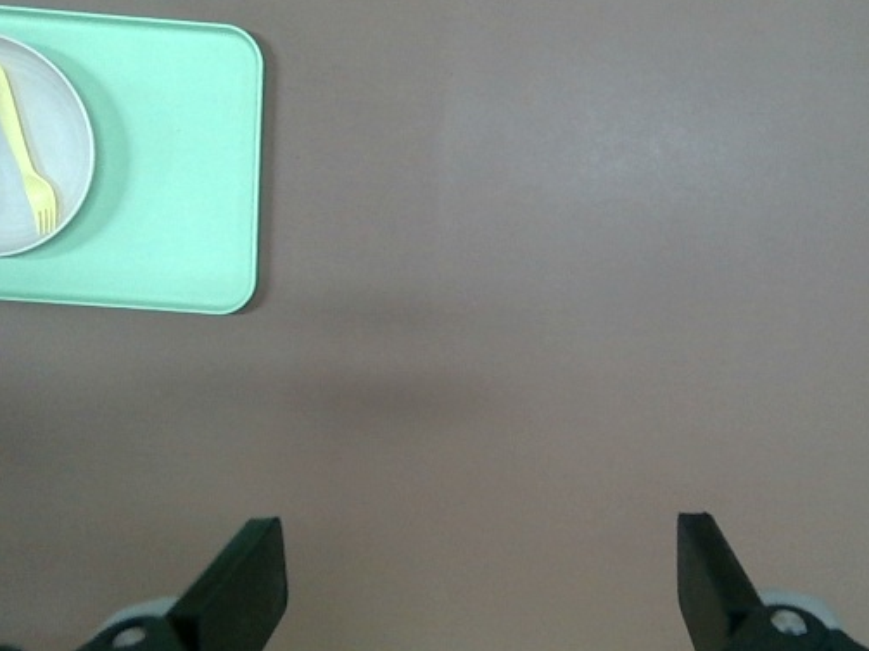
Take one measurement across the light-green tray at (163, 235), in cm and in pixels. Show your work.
True span: about 26.6 cm
Edges: (107, 304), (117, 16)
Apparent span = sqrt((117 - 107)^2 + (304 - 16)^2) = 288 px
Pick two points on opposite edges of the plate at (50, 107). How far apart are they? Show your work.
True span: about 17.8 cm
Edges: (31, 49), (31, 247)
Apparent span = 247 - 49 = 198 px
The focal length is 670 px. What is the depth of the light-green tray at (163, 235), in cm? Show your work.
Distance = focal length * true span / apparent span = 670 * 26.6 / 288 = 61.9 cm
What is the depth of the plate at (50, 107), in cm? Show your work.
Distance = focal length * true span / apparent span = 670 * 17.8 / 198 = 60.2 cm
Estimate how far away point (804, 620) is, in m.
0.102
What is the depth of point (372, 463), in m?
0.651
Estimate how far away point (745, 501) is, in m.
0.664
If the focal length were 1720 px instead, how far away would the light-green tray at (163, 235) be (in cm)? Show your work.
Distance = focal length * true span / apparent span = 1720 * 26.6 / 288 = 158.9 cm
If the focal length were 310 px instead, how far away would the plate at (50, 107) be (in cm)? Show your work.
Distance = focal length * true span / apparent span = 310 * 17.8 / 198 = 27.9 cm
